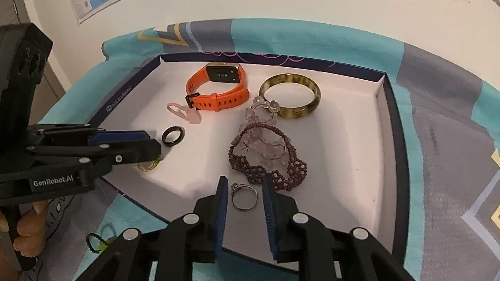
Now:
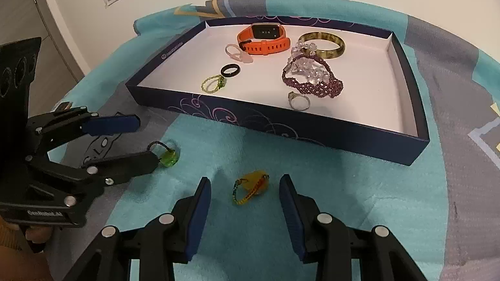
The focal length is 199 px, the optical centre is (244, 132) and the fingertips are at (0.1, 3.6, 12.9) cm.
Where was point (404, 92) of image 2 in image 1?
[390, 169]
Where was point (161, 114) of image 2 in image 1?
[103, 187]
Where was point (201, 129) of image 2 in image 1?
[137, 219]
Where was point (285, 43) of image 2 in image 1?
[242, 96]
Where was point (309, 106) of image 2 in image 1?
[256, 206]
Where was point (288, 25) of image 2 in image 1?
[250, 64]
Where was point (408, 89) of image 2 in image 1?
[396, 162]
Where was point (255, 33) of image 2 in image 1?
[211, 76]
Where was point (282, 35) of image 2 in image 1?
[240, 82]
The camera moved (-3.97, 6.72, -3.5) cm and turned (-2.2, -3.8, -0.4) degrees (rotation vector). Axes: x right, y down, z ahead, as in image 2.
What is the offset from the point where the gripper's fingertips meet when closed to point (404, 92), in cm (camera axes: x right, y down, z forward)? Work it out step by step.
Match in image 1: (390, 169)
Lens distortion: too large to triangulate
Estimated depth ≈ 14.2 cm
Right of the camera ≈ 15.4 cm
Down from the camera ≈ -3.9 cm
Offset = (right, down, depth) − fingertips = (15.4, -3.9, 14.2) − (0.1, 3.6, 12.9) = (15.3, -7.5, 1.3) cm
Between the fingers? no
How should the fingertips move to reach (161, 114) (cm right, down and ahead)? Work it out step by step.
Match in image 1: (103, 187)
Lens distortion: too large to triangulate
Estimated depth ≈ 20.2 cm
Right of the camera ≈ -9.0 cm
Down from the camera ≈ -2.0 cm
Offset = (right, down, depth) − fingertips = (-9.0, -2.0, 20.2) − (0.1, 3.6, 12.9) = (-9.1, -5.6, 7.3) cm
Between the fingers? no
